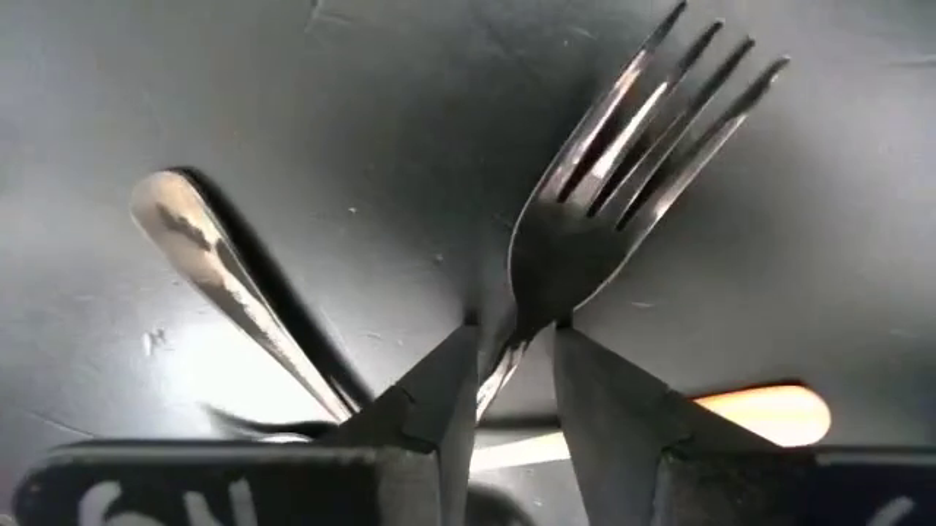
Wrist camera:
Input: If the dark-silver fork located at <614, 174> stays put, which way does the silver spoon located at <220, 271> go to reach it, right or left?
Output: right
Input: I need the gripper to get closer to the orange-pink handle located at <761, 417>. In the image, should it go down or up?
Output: down
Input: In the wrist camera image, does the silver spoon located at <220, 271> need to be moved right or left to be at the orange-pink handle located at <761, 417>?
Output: right
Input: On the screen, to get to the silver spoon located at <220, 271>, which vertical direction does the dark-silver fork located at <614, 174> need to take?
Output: down
